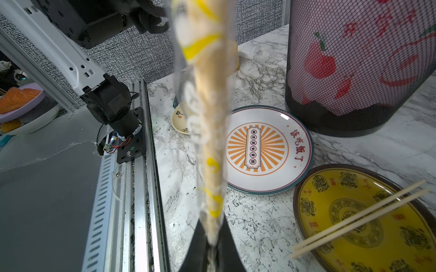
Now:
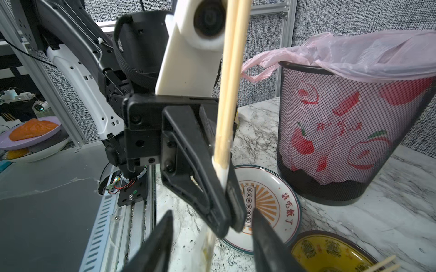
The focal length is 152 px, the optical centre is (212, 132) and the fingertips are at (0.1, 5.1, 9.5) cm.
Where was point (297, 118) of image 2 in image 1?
[315, 25]
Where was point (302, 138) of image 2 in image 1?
[321, 55]
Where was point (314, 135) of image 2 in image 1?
[338, 46]
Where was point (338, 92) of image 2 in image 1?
out of view
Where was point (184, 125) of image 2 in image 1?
out of view
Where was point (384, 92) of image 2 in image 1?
out of view
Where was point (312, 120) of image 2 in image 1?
[338, 21]
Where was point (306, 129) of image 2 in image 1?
[327, 39]
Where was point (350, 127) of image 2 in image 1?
[396, 21]
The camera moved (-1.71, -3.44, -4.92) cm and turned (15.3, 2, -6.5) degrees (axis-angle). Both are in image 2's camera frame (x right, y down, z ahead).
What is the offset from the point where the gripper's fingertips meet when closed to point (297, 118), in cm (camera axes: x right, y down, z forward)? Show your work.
Match in image 1: (315, 25)
Lens distortion: small, but non-square pixels can throw off triangulation
Depth ≈ 28.9 cm
Right of the camera ≈ 16.1 cm
Down from the camera ≈ -2.5 cm
Offset = (right, down, depth) − fingertips = (16.1, -2.5, 28.9) − (0.1, 5.1, 9.5) = (16.0, -7.6, 19.4) cm
If I closed now, would that point be between the fingertips? no
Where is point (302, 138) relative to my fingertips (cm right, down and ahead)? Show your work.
Match in image 1: (321, 55)
Lens distortion: small, but non-square pixels can throw off triangulation
Depth ≈ 29.2 cm
Right of the camera = (x − centre x) × depth / focal length = (302 − 212) × 29.2 / 152 = 17.3 cm
Down from the camera = (y − centre y) × depth / focal length = (138 − 132) × 29.2 / 152 = 1.2 cm
Offset = (right, down, depth) − fingertips = (17.3, 1.2, 29.2) − (0.1, 5.1, 9.5) = (17.2, -3.9, 19.7) cm
If I closed now, would that point be between the fingertips? no
